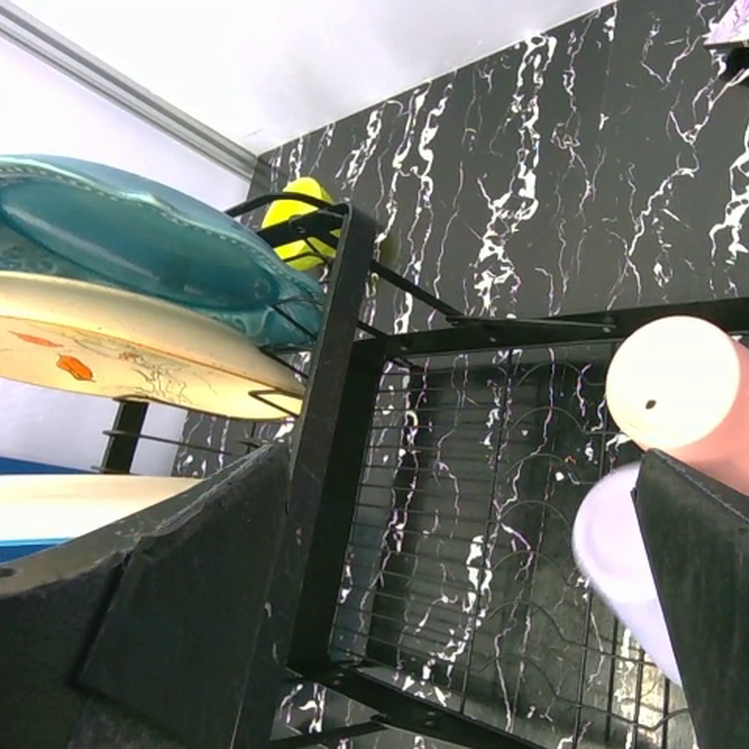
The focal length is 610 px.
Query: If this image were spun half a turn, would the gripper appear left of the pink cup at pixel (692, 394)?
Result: No
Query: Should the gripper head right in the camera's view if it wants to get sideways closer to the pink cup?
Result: Yes
